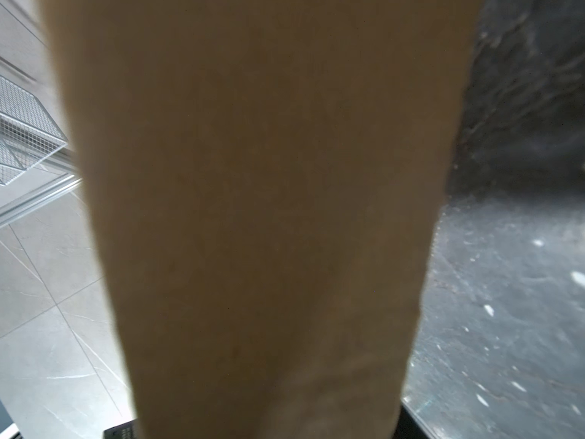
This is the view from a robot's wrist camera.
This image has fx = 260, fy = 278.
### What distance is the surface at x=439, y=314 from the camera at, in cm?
Roughly 17.3 centimetres from the viewpoint.

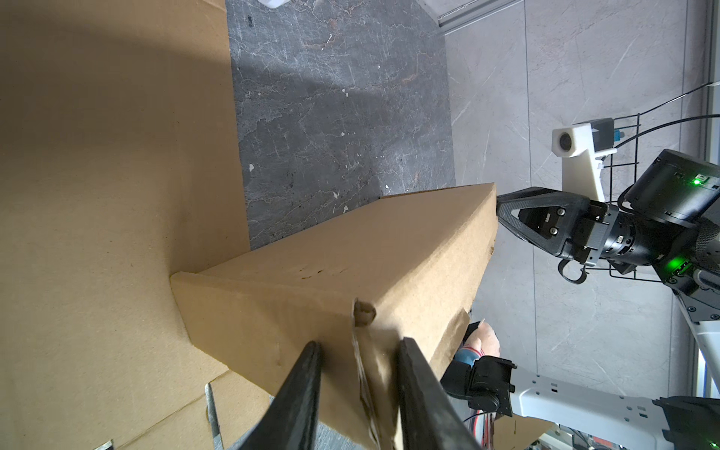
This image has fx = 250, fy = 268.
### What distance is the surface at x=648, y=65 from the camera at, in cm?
Roughly 51.8 centimetres from the viewpoint.

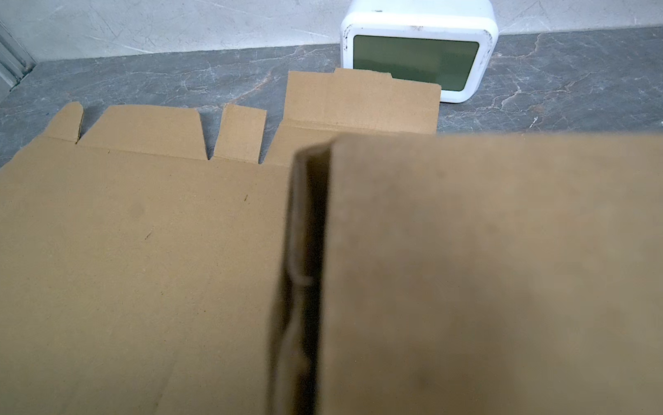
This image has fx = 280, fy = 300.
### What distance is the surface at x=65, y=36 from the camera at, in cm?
Roughly 39.7 centimetres from the viewpoint.

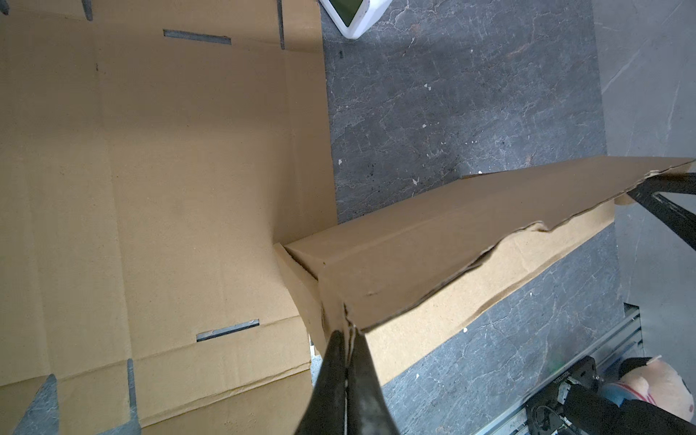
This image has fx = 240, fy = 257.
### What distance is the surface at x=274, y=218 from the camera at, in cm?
Roughly 26.5 centimetres from the viewpoint.

